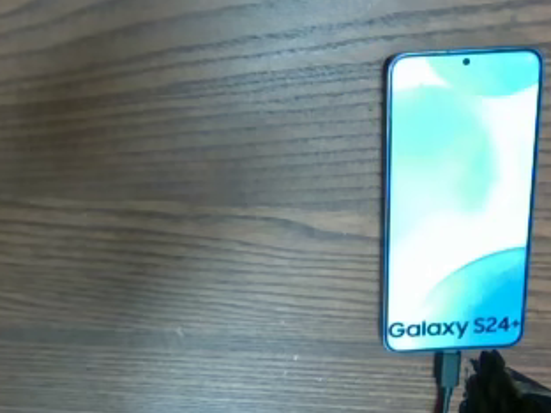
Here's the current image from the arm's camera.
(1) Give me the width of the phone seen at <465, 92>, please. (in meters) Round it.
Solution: 0.07 meters
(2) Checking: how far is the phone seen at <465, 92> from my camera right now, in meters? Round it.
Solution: 0.28 meters
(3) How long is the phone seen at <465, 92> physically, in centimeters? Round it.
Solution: 15 centimeters
